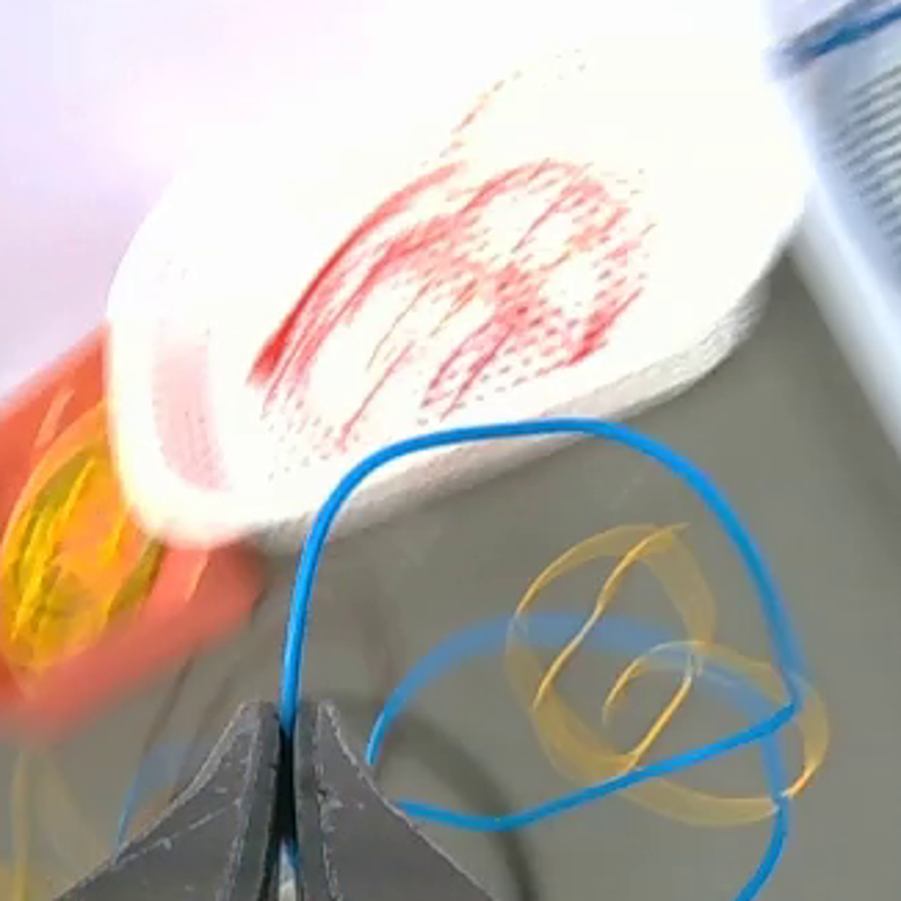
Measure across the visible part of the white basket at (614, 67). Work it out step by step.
Real size ≈ 37.1 cm
Opposite edges: (110, 370), (782, 109)
Size in pixels = sqrt((782 - 110)^2 + (370 - 109)^2) = 721 px
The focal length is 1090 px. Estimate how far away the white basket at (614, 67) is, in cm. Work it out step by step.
Depth = focal length * real size / size in pixels = 1090 * 37.1 / 721 = 56.1 cm
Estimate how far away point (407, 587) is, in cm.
59.0
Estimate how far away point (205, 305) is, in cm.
68.8
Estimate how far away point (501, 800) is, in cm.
52.7
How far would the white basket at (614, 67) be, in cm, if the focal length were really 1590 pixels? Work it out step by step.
Depth = focal length * real size / size in pixels = 1590 * 37.1 / 721 = 81.8 cm
